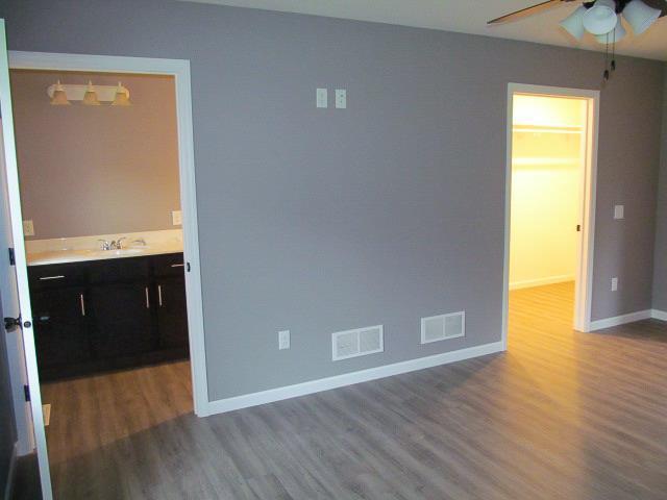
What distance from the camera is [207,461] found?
276 cm

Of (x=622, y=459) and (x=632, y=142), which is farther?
(x=632, y=142)

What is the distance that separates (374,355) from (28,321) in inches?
91.5

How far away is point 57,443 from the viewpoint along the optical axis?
2.98 m

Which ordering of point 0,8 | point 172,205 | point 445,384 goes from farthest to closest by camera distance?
point 172,205, point 445,384, point 0,8

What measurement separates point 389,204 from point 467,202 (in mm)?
695

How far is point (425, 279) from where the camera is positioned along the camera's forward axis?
3910 millimetres

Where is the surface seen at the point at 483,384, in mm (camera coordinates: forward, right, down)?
(3656, 1029, 929)

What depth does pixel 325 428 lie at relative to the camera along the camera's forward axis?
10.1 ft

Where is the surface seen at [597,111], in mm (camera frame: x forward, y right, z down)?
(4551, 2264, -1183)

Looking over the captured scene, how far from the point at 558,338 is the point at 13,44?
14.6 feet

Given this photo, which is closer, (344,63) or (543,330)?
(344,63)

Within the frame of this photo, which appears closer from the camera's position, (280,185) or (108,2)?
(108,2)

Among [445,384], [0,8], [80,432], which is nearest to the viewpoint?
[0,8]

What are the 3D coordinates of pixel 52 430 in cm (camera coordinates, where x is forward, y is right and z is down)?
(313, -165, 107)

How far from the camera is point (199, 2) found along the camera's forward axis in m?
2.97

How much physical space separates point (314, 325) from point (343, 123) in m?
1.35

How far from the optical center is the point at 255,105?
320cm

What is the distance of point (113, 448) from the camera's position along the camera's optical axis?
114 inches

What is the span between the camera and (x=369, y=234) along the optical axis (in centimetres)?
365

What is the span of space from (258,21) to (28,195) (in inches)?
93.5

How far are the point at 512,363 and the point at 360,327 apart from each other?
4.17 ft

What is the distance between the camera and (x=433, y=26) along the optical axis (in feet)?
11.9
